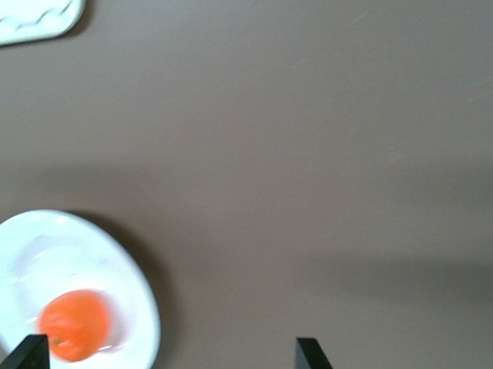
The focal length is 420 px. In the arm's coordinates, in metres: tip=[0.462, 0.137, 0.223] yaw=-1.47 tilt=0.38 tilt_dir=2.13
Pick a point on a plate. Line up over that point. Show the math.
Plate: pixel (43, 255)
Going straight down, the gripper lands at: (275, 194)
Offset right in the picture: about -0.254 m
Offset up in the picture: about -0.090 m
Picture right, in the arm's axes = (cos(yaw), sin(yaw)) = (cos(-1.47), sin(-1.47)) = (0.101, -0.995)
Picture up, in the arm's axes = (-sin(yaw), cos(yaw)) = (0.995, 0.101)
Move = offset right * picture right + offset up * picture up = -0.254 * (0.101, -0.995) + (-0.090) * (0.995, 0.101) = (-0.115, 0.244) m
Goal = tip + move = (0.462, 0.137) + (-0.115, 0.244) = (0.347, 0.381) m
Length of the move = sqrt((-0.115)^2 + 0.244^2) = 0.270 m
Lined up before moving (within 0.02 m)? 0.270 >= 0.02, so no
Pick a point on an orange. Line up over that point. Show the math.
Orange: pixel (74, 322)
Going straight down, the gripper lands at: (275, 194)
Offset right in the picture: about -0.192 m
Offset up in the picture: about -0.139 m
Picture right, in the arm's axes = (cos(yaw), sin(yaw)) = (cos(-1.47), sin(-1.47)) = (0.101, -0.995)
Picture up, in the arm's axes = (-sin(yaw), cos(yaw)) = (0.995, 0.101)
Move = offset right * picture right + offset up * picture up = -0.192 * (0.101, -0.995) + (-0.139) * (0.995, 0.101) = (-0.158, 0.177) m
Goal = tip + move = (0.462, 0.137) + (-0.158, 0.177) = (0.304, 0.314) m
Length of the move = sqrt((-0.158)^2 + 0.177^2) = 0.237 m
Lined up before moving (within 0.02 m)? 0.237 >= 0.02, so no
